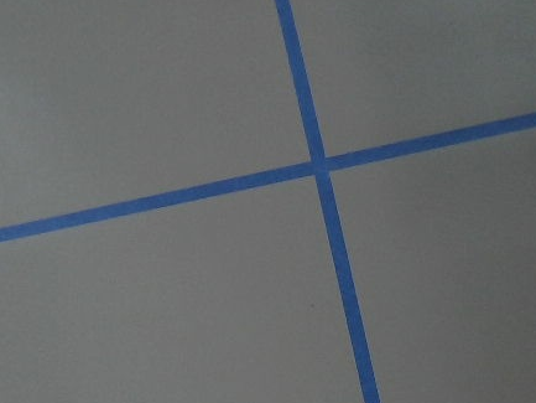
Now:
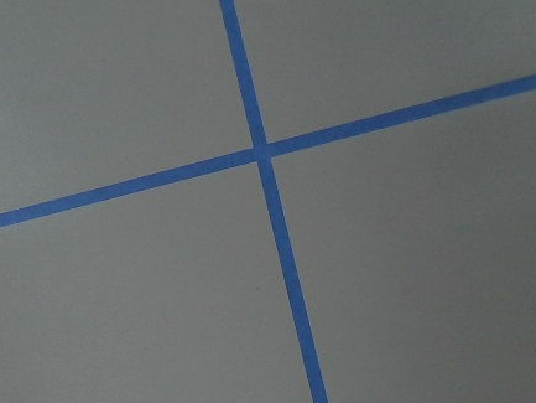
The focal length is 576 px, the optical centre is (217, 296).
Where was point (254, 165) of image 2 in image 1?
[311, 179]
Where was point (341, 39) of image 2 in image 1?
[402, 56]
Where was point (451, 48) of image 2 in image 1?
[513, 70]
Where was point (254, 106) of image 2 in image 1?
[312, 119]
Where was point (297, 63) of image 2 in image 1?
[357, 79]
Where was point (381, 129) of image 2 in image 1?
[443, 147]
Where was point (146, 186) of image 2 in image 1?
[198, 197]
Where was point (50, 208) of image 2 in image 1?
[95, 217]
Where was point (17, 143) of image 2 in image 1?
[63, 148]
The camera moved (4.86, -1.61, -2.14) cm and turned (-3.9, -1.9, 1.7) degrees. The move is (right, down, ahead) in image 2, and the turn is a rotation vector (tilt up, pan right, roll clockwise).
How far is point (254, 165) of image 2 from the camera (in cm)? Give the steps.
Match in image 1: (311, 179)
Lens distortion: small
With the camera's turn undone = (311, 179) rotated by (3.9, 1.9, -1.7) degrees = (328, 134)
Disparity in x = 328 − 254 = 74 px
Pixels from centre = 328 − 217 = 111 px
Depth = (focal length × move right − pixels from centre × move ahead) / disparity = (576 × 4.86 − 111 × (-2.14)) / 74 = (2799.36 − (-237.54)) / 74 = 3036.9 / 74 = 41.0 cm
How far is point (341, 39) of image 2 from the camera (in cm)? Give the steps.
Match in image 1: (402, 56)
Lens distortion: small
With the camera's turn undone = (402, 56) rotated by (3.9, 1.9, -1.7) degrees = (422, 0)
Disparity in x = 422 − 341 = 81 px
Pixels from centre = 422 − 217 = 205 px
Depth = (focal length × move right − pixels from centre × move ahead) / disparity = (576 × 4.86 − 205 × (-2.14)) / 81 = (2799.36 − (-438.7)) / 81 = 3238.06 / 81 = 40.0 cm
